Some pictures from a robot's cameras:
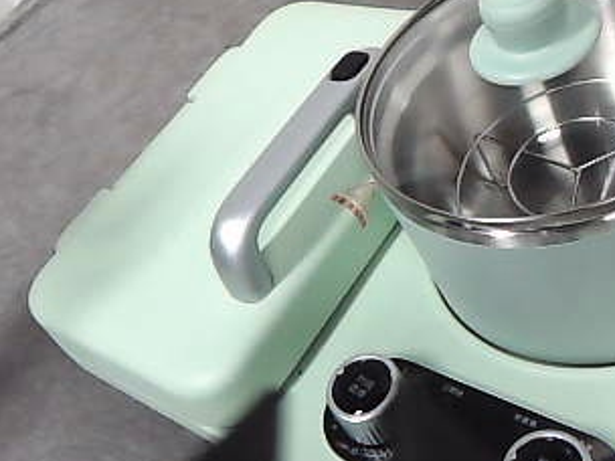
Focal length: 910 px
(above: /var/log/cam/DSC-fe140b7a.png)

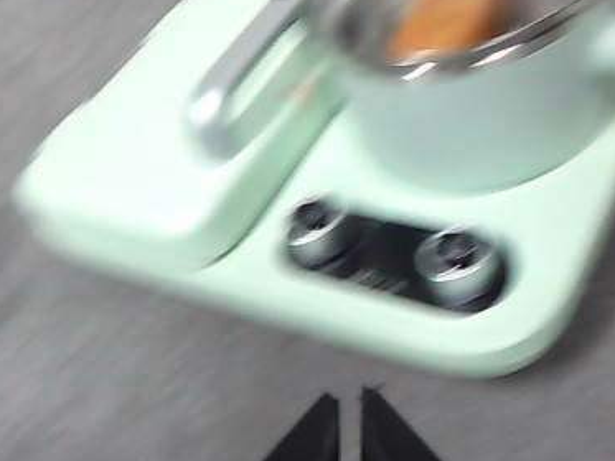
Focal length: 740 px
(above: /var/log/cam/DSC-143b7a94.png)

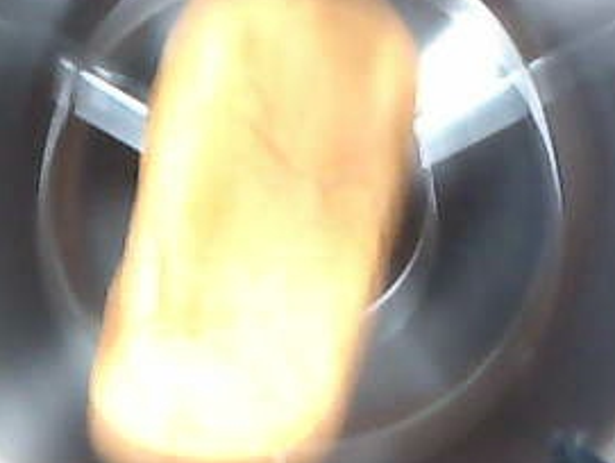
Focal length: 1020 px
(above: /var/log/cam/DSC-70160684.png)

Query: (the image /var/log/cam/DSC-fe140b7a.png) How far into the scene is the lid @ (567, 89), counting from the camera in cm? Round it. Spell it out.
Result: Thirty-six centimetres
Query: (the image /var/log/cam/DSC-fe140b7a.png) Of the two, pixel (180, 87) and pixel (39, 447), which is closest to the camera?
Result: Pixel (39, 447)
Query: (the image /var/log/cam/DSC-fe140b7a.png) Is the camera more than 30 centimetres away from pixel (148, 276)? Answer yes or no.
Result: Yes
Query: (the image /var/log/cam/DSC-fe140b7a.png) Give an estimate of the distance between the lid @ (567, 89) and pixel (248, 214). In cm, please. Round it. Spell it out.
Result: Fifteen centimetres
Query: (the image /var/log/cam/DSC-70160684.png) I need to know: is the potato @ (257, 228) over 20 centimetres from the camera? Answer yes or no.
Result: No
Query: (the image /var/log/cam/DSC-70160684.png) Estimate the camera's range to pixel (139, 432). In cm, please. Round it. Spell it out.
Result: Eighteen centimetres
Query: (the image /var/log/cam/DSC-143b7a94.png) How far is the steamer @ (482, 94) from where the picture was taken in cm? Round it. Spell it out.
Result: Thirty-five centimetres
